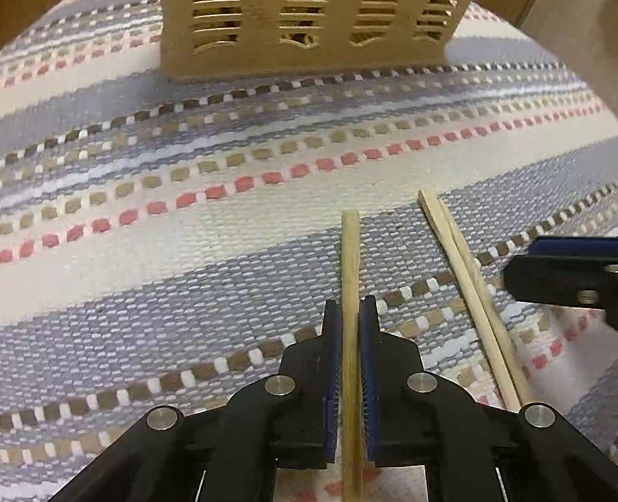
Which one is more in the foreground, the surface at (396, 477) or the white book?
This image doesn't seem to have a white book in it.
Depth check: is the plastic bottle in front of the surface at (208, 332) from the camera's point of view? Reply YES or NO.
I'd need a view that shows the plastic bottle, and this one doesn't.
